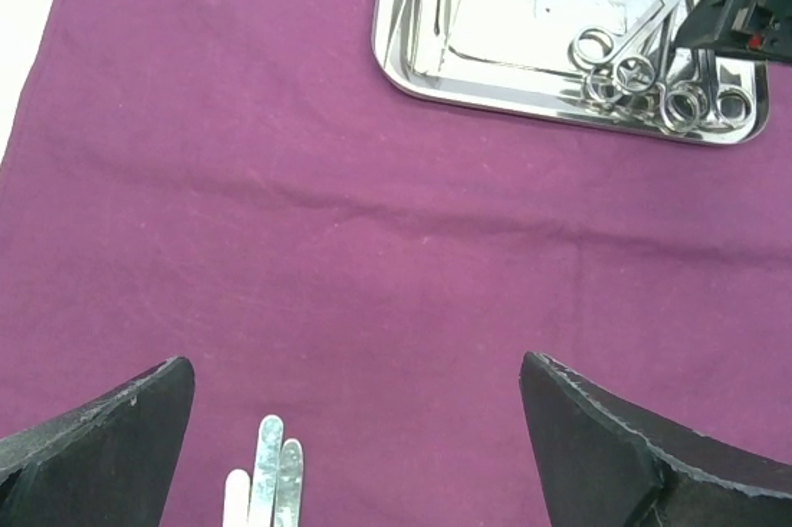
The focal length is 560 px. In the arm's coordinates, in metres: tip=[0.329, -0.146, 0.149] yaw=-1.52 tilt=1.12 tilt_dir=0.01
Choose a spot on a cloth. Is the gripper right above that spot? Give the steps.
Cloth: at (224, 194)
Going straight down, the gripper lands at: (342, 397)
Gap right in the picture ≈ -0.064 m
Gap up in the picture ≈ 0.102 m
Picture right, in the arm's axes = (cos(yaw), sin(yaw)) = (cos(-1.52), sin(-1.52)) = (0.051, -0.999)
Picture up, in the arm's axes = (-sin(yaw), cos(yaw)) = (0.999, 0.051)
Move = gap right × picture right + gap up × picture up = -0.064 × (0.051, -0.999) + 0.102 × (0.999, 0.051) = (0.099, 0.069) m
New position = tip + move = (0.329, -0.146) + (0.099, 0.069) = (0.428, -0.077) m
Distance to move = √(0.099² + 0.069²) = 0.121 m
Lined up (within 0.02 m)? 0.121 ≥ 0.02, so no
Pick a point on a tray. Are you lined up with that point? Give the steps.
Tray: at (483, 5)
Going straight down, the gripper lands at: (342, 397)
Gap right in the picture ≈ 0.080 m
Gap up in the picture ≈ 0.234 m
Picture right, in the arm's axes = (cos(yaw), sin(yaw)) = (cos(-1.52), sin(-1.52)) = (0.051, -0.999)
Picture up, in the arm's axes = (-sin(yaw), cos(yaw)) = (0.999, 0.051)
Move = gap right × picture right + gap up × picture up = 0.080 × (0.051, -0.999) + 0.234 × (0.999, 0.051) = (0.238, -0.068) m
New position = tip + move = (0.329, -0.146) + (0.238, -0.068) = (0.567, -0.214) m
Distance to move = √(0.238² + (-0.068)²) = 0.248 m
Lined up (within 0.02 m)? 0.248 ≥ 0.02, so no
